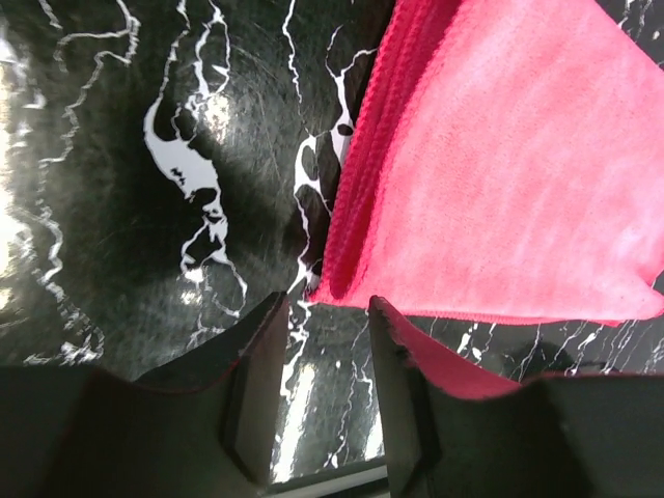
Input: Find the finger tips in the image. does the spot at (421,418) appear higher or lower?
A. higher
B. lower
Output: B. lower
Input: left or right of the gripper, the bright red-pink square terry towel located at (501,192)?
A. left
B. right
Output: B. right
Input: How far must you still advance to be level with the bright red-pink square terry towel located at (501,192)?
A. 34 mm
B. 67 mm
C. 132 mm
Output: B. 67 mm
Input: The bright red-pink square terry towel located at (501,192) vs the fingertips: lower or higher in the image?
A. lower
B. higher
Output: B. higher
